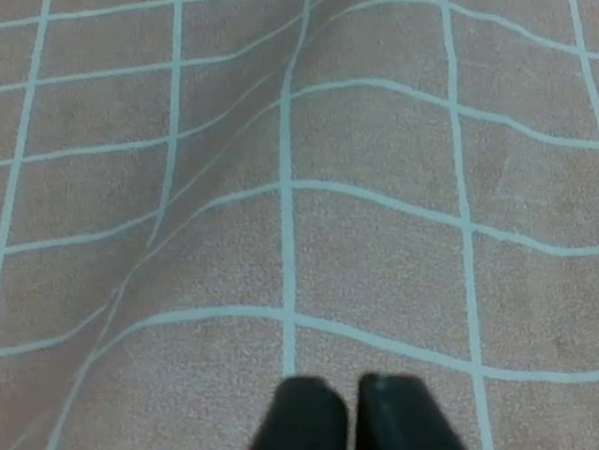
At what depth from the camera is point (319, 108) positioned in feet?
1.12

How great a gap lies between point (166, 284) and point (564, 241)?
0.334 feet

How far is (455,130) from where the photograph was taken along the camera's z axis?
34.5 centimetres

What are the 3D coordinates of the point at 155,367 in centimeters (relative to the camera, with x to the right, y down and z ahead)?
(-3.1, 3.1, 26.7)

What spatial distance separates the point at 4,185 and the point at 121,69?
0.06 m

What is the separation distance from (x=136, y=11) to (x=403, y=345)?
0.19m

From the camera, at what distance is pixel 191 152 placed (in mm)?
359

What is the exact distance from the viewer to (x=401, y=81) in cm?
35.5

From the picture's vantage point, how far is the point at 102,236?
1.106ft

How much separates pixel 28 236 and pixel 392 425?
0.25 metres

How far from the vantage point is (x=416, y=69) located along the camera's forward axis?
0.36 m

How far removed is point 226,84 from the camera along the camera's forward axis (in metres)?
0.38

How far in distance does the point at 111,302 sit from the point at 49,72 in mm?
112

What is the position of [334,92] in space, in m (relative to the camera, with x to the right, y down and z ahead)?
(0.010, -0.038, 0.347)

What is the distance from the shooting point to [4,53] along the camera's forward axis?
0.41 m

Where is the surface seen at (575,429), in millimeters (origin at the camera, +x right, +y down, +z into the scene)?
(61, 45, 269)

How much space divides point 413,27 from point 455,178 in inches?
2.65

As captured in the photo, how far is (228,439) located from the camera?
248 millimetres
